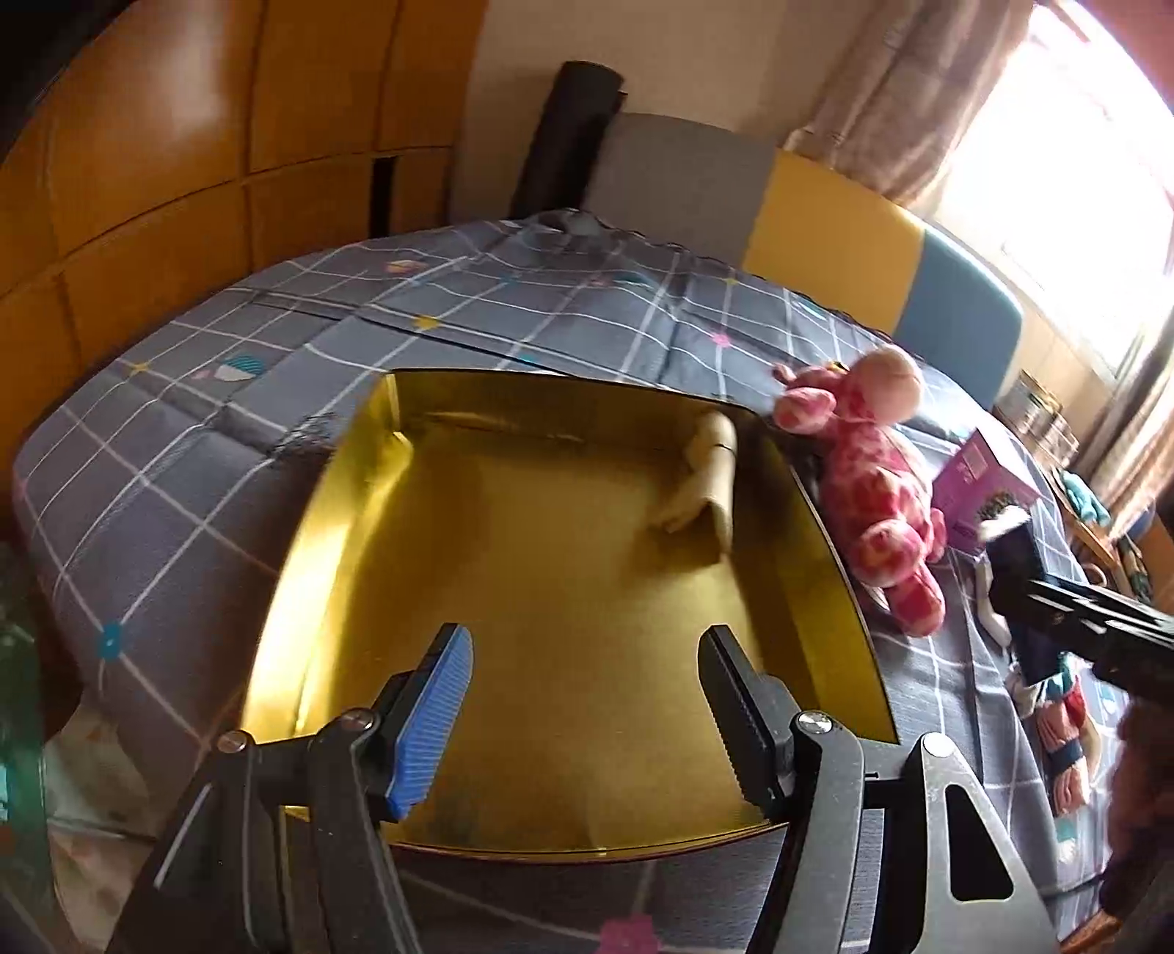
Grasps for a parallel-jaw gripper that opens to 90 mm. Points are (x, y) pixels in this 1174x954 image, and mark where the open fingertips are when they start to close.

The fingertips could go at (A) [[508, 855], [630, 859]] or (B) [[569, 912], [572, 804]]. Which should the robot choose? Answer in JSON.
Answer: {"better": "B", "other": "too_narrow"}

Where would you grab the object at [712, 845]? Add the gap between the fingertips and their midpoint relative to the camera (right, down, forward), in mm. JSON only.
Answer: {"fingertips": [[593, 829], [597, 888]], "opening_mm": 26, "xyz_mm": [4, 130, 132]}

